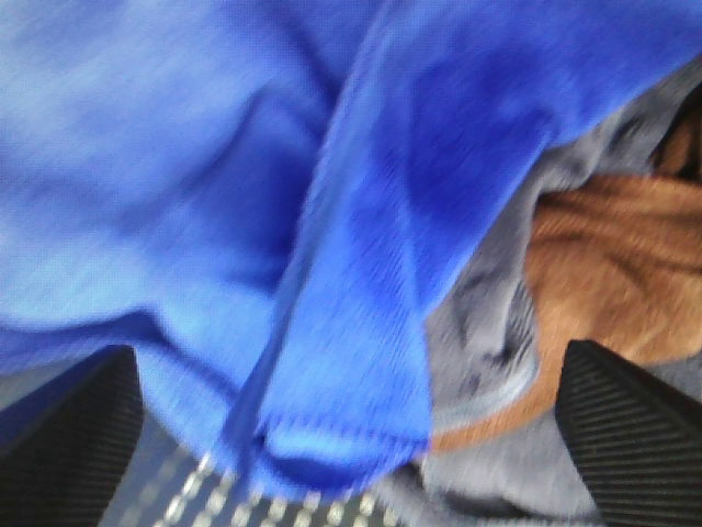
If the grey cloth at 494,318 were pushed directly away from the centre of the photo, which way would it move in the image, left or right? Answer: Right.
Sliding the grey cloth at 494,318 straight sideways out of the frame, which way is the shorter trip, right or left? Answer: Right.
